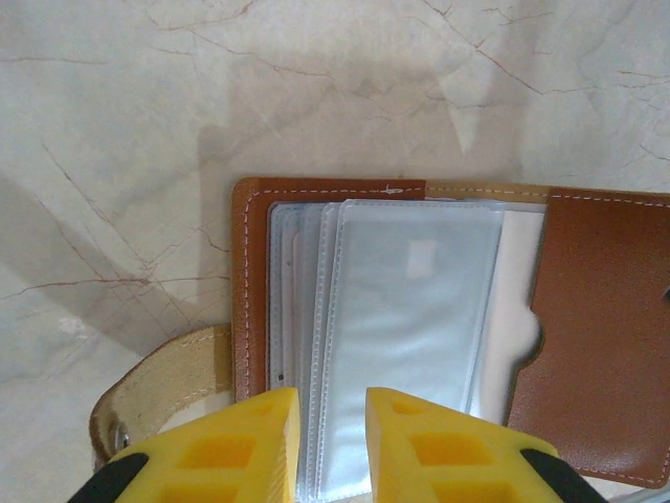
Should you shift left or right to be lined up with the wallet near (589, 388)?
I'm going with right.
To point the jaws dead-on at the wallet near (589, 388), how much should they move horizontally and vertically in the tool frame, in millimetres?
The gripper should go 90 mm to the right and 32 mm down.
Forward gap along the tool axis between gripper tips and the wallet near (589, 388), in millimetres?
About 38 mm along the axis.
